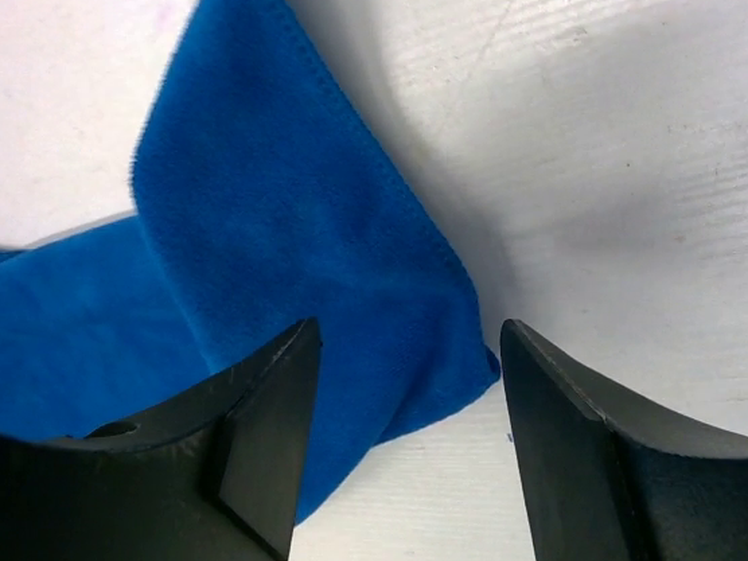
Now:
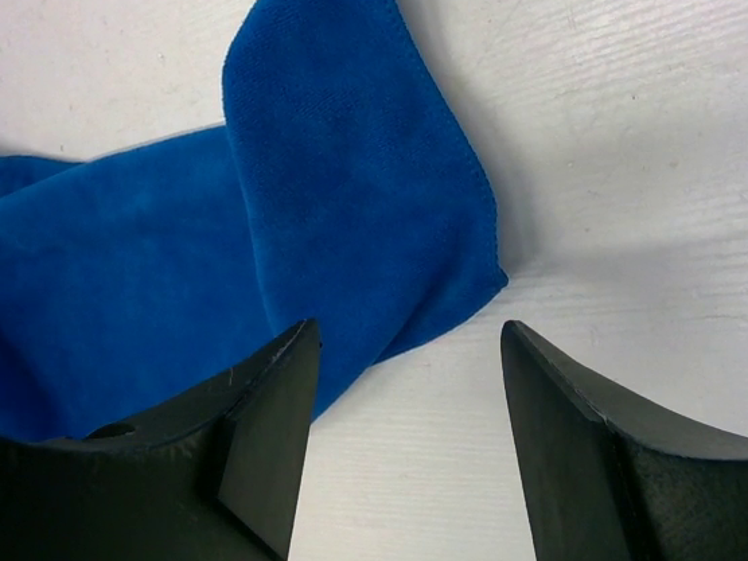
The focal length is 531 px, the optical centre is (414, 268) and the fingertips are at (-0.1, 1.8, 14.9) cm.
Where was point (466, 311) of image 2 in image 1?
[456, 404]
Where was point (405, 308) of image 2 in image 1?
[389, 407]
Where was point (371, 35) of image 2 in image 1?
[304, 112]
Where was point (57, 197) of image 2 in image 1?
out of view
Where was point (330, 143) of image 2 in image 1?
[274, 244]
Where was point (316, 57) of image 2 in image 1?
[241, 150]
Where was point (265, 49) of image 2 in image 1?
[177, 153]
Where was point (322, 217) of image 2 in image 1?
[279, 321]
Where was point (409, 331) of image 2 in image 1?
[398, 422]
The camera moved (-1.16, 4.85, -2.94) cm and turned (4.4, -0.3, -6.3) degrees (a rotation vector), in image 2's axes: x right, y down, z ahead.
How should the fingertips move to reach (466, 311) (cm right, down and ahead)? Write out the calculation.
In image 1: (456, 404)
Lens distortion: small
With the camera's turn undone = (456, 404) rotated by (-4.4, 0.3, 6.3) degrees = (442, 452)
Shift in y = 452 - 311 = 141 px
Pixels from centre = 452 - 268 = 184 px
Depth = (focal length · move down - pixels from centre · move ahead) / shift = (531 · 4.85 - 184 · (-2.94)) / 141 = (2575.35 - (-540.96)) / 141 = 3116.31 / 141 = 22.1 cm
Right of the camera = (x - centre x) · depth / focal length = (466 - 414) · 22.1 / 531 = 2.2 cm
Down from the camera = (y - centre y) · depth / focal length = (311 - 268) · 22.1 / 531 = 1.8 cm
From the fingertips = (right, down, depth) - fingertips = (2.2, 1.8, 22.1) - (-0.1, 1.8, 14.9) = (2.3, 0.0, 7.2) cm
Would closing now pinch that exact spot? no
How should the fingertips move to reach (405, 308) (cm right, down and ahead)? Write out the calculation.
In image 1: (389, 407)
Lens distortion: small
With the camera's turn undone = (389, 407) rotated by (-4.4, 0.3, 6.3) degrees = (374, 448)
Shift in y = 448 - 308 = 140 px
Pixels from centre = 448 - 268 = 180 px
Depth = (focal length · move down - pixels from centre · move ahead) / shift = (531 · 4.85 - 180 · (-2.94)) / 140 = (2575.35 - (-529.2)) / 140 = 3104.55 / 140 = 22.2 cm
Right of the camera = (x - centre x) · depth / focal length = (405 - 414) · 22.2 / 531 = -0.4 cm
Down from the camera = (y - centre y) · depth / focal length = (308 - 268) · 22.2 / 531 = 1.7 cm
From the fingertips = (right, down, depth) - fingertips = (-0.4, 1.7, 22.2) - (-0.1, 1.8, 14.9) = (-0.3, -0.1, 7.3) cm
Would closing now pinch that exact spot? no
